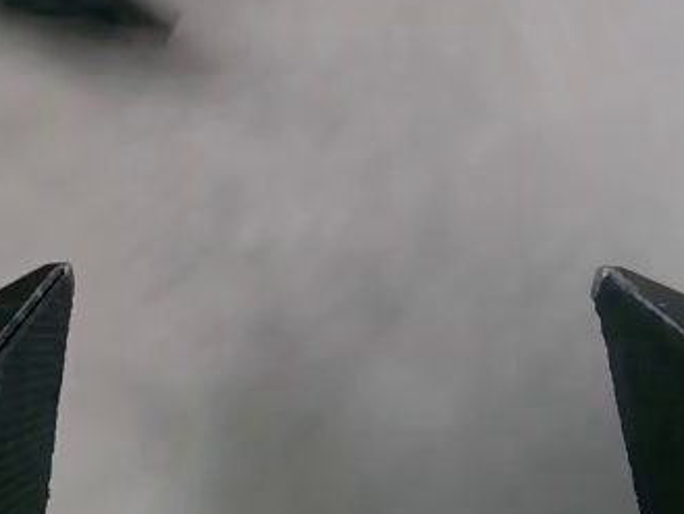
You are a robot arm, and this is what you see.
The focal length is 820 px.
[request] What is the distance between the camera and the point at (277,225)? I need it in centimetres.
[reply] 19
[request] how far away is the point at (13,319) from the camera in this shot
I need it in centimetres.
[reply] 8
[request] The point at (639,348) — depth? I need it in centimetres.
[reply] 10
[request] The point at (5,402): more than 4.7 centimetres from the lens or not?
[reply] yes
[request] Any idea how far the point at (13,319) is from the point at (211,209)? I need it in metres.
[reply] 0.10
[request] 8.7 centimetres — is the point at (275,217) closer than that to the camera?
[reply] no
